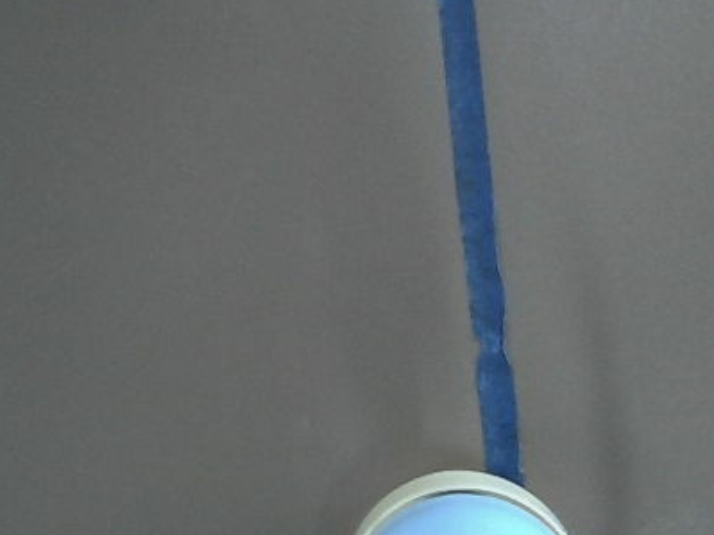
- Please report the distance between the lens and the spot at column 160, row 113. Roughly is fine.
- about 23 centimetres
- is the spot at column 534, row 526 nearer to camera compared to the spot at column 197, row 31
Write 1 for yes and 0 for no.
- 1
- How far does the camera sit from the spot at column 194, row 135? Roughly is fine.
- about 23 centimetres
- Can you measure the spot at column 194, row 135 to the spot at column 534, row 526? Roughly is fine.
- about 14 centimetres
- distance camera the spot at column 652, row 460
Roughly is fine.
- about 23 centimetres
